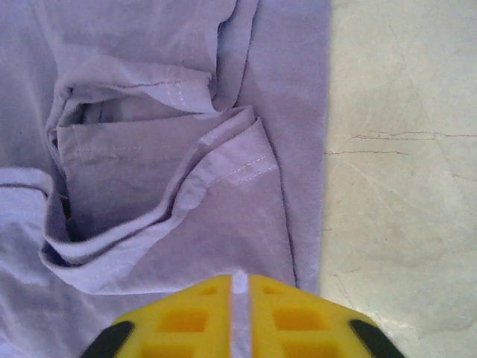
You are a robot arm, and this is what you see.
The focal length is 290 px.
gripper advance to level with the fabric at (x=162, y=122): 3.5 in.
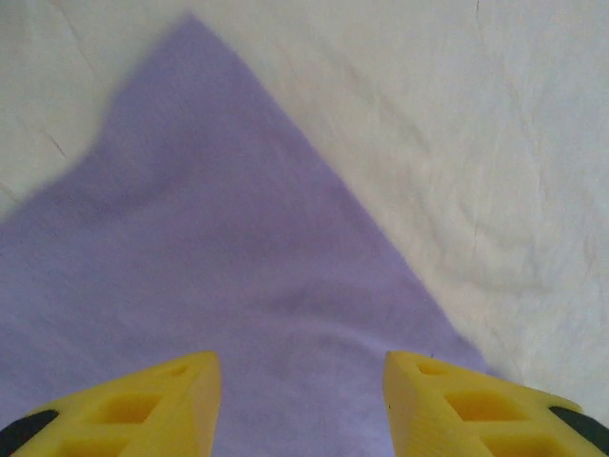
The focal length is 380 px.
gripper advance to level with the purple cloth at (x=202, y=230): 2.8 in.
